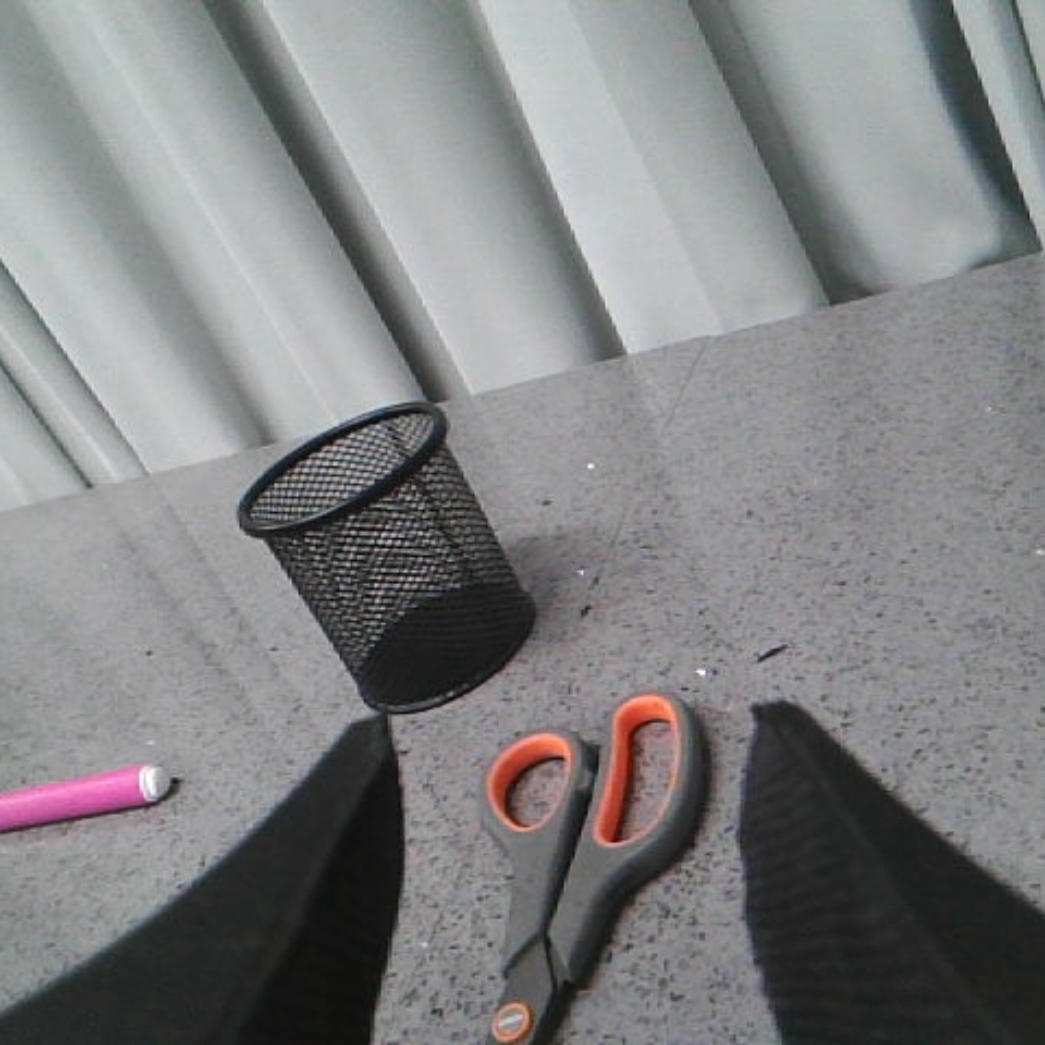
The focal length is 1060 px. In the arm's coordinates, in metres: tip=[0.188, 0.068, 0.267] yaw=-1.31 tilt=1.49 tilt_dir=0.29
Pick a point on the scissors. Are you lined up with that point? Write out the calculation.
Scissors: at (578, 871)
Going straight down, the gripper lands: below the picture
Offset right in the picture ≈ -0.061 m
Offset up in the picture ≈ 0.141 m
Picture right, in the arm's axes = (cos(yaw), sin(yaw)) = (cos(-1.31), sin(-1.31)) = (0.258, -0.966)
Picture up, in the arm's axes = (-sin(yaw), cos(yaw)) = (0.966, 0.258)
Move = offset right × picture right + offset up × picture up = -0.061 × (0.258, -0.966) + 0.141 × (0.966, 0.258) = (0.120, 0.095) m
New position = tip + move = (0.188, 0.068) + (0.120, 0.095) = (0.308, 0.163) m
Length of the move = √(0.120² + 0.095²) = 0.153 m
Lined up (within 0.02 m)? 0.153 ≥ 0.02, so no
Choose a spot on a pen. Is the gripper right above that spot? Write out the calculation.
Pen: at (131, 784)
Going straight down, the gripper lands: below the picture
Offset right in the picture ≈ -0.253 m
Offset up in the picture ≈ 0.260 m
Picture right, in the arm's axes = (cos(yaw), sin(yaw)) = (cos(-1.31), sin(-1.31)) = (0.258, -0.966)
Picture up, in the arm's axes = (-sin(yaw), cos(yaw)) = (0.966, 0.258)
Move = offset right × picture right + offset up × picture up = -0.253 × (0.258, -0.966) + 0.260 × (0.966, 0.258) = (0.186, 0.311) m
New position = tip + move = (0.188, 0.068) + (0.186, 0.311) = (0.374, 0.379) m
Length of the move = √(0.186² + 0.311²) = 0.362 m
Lined up (within 0.02 m)? 0.362 ≥ 0.02, so no
